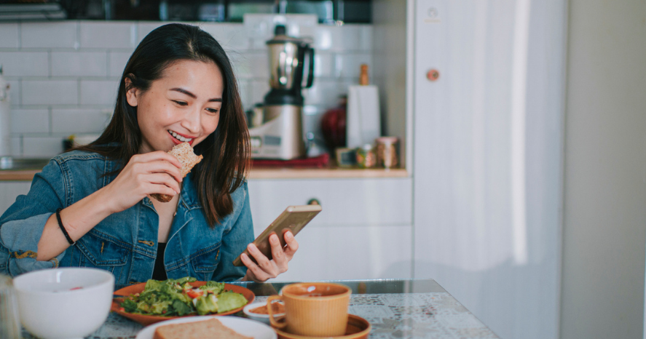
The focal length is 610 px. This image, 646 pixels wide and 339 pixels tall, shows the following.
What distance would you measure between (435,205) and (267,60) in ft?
3.33

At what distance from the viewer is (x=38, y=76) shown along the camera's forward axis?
2.69 m

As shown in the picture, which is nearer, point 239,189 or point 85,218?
point 85,218

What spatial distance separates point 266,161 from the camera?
2.45m

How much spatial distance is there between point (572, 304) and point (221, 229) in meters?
1.58

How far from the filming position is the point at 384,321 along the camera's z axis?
93cm

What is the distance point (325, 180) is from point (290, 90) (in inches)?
17.4

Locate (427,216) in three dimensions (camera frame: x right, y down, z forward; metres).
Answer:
(0.41, 0.18, 2.40)

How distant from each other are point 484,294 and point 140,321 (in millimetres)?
1817

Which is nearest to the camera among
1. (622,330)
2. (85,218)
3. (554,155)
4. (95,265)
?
(85,218)

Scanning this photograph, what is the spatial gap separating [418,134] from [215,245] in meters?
1.16

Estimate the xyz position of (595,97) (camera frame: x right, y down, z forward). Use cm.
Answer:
(97, -26, 222)

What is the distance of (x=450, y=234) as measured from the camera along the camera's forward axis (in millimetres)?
2405

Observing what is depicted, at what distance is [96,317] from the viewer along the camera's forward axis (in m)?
0.77

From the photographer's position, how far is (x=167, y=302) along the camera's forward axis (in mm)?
923

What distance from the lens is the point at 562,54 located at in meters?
2.40

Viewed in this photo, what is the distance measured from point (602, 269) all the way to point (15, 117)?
8.16ft

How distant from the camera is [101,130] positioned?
8.97 ft

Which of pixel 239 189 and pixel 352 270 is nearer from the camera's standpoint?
pixel 239 189

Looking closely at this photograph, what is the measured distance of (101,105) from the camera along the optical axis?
2727mm

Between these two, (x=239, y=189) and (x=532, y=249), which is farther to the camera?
(x=532, y=249)

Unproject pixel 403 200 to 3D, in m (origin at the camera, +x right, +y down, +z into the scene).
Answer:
(0.31, 0.12, 2.38)

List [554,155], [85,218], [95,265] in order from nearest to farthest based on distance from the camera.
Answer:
1. [85,218]
2. [95,265]
3. [554,155]
